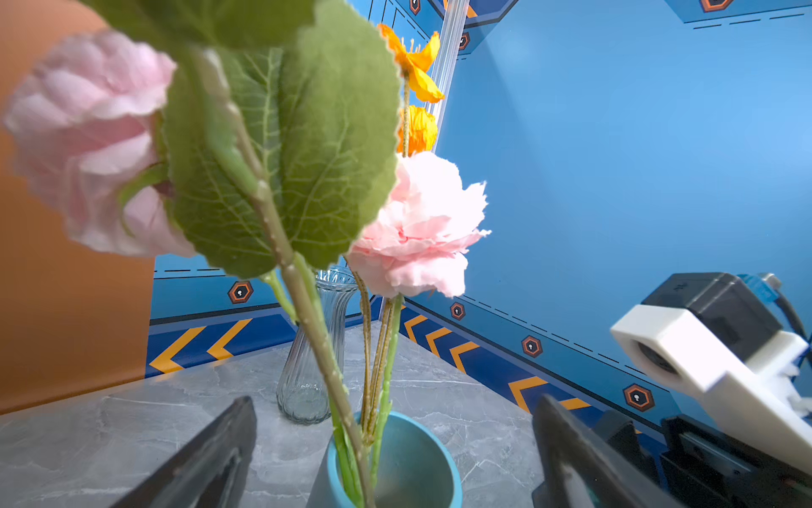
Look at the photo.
The correct sideways move for the gripper to avoid the blue cylinder vase at (418, 475) is to the left.
Measured along the camera's axes, the move that sends the smooth green stem at (376, 450) to where the blue cylinder vase at (418, 475) is comes to 0.024 metres right, 0.015 metres down and 0.002 metres forward.
